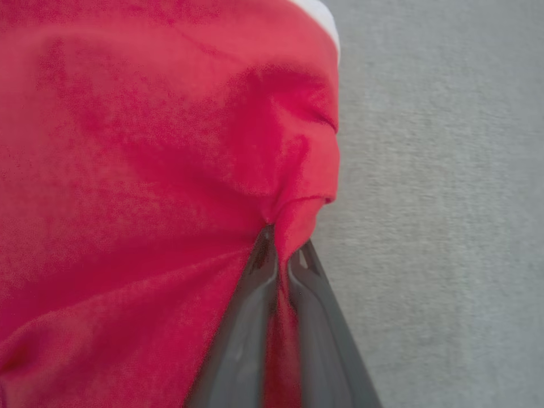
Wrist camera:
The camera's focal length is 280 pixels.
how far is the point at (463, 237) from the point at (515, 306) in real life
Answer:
About 3.8 centimetres apart.
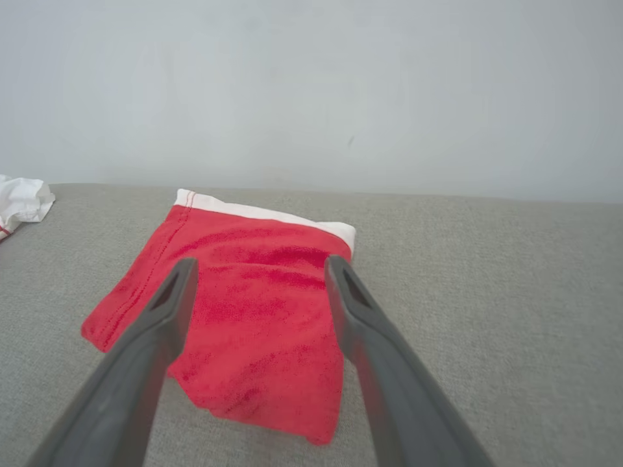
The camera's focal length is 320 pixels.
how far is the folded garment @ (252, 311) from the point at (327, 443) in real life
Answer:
About 8.2 centimetres apart.
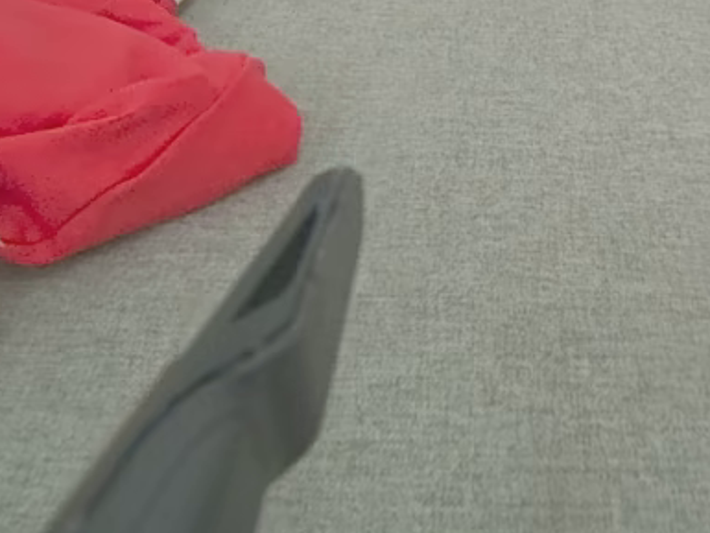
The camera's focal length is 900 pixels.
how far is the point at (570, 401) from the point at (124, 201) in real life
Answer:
About 11.4 centimetres apart.
